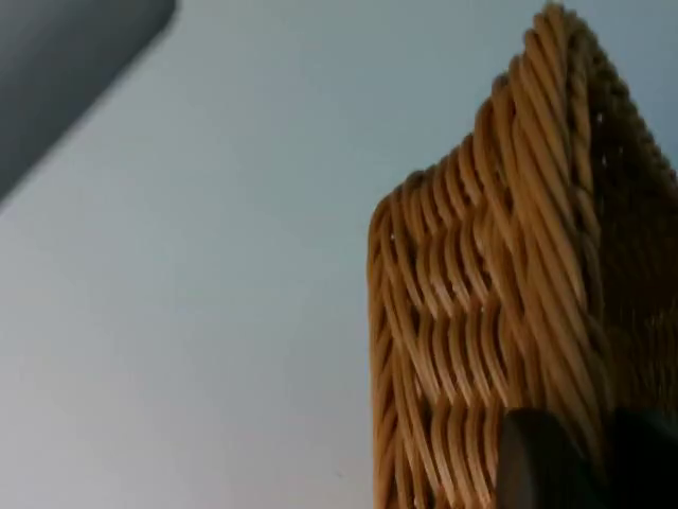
Question: how far away is point (505,485) from the camera in this shot
Tell me briefly.
Answer: Point (505,485) appears at a camera distance of 11.3 cm.

Question: Can you tell me whether point (427,38) or point (337,378) is closer to the camera? Use a full sentence.
Answer: In this photo, of point (427,38) and point (337,378), the one closer to the camera is point (337,378).

Question: How far off is point (339,461) from whoever took this picture? Tell me briefly.
Answer: Point (339,461) sits 38.9 cm from the camera.

Question: i need the depth for point (49,428)
Tell me briefly.
Answer: The camera sees point (49,428) at a depth of 39.8 cm.

